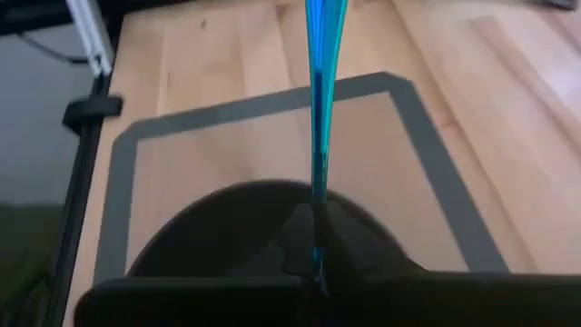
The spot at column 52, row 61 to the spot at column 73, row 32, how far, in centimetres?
5.4
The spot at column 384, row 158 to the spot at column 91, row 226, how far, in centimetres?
25.1
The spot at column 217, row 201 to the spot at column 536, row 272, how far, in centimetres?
21.3
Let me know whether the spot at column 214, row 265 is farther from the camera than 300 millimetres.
No.
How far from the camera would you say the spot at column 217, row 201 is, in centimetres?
16.4
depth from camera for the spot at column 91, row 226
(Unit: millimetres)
243
